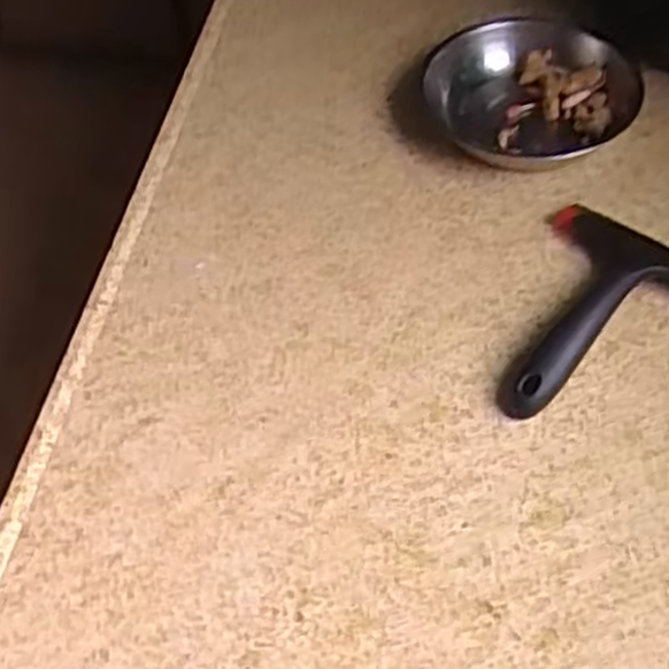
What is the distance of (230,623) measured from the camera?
47.3cm

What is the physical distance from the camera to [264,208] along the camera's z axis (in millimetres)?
656

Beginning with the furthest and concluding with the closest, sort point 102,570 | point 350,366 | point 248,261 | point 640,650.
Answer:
point 248,261 → point 350,366 → point 102,570 → point 640,650

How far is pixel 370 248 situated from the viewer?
627 mm

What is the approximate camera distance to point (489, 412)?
1.759ft

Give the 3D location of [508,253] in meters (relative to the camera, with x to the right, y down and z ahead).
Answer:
(0.117, -0.054, 0.610)

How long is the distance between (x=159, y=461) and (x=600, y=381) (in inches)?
10.51

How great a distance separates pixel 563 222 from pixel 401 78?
0.188m

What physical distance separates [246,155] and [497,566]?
14.59 inches

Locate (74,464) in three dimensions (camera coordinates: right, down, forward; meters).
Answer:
(-0.153, 0.077, 0.545)

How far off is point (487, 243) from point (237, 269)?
171mm

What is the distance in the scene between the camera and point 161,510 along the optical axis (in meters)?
0.519

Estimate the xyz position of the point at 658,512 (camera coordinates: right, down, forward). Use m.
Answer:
(0.176, 0.097, 0.486)

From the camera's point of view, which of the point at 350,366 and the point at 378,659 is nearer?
the point at 378,659

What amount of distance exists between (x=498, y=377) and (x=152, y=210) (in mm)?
285

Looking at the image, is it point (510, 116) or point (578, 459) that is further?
point (510, 116)

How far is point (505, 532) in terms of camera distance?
48.8 cm

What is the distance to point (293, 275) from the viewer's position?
61.5 centimetres

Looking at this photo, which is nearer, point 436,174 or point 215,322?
point 215,322

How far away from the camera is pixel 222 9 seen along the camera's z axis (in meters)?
0.809

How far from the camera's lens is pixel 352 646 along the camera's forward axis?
0.459 meters

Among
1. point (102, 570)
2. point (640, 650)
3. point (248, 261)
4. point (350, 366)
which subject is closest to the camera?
point (640, 650)

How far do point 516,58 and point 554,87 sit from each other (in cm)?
4.0
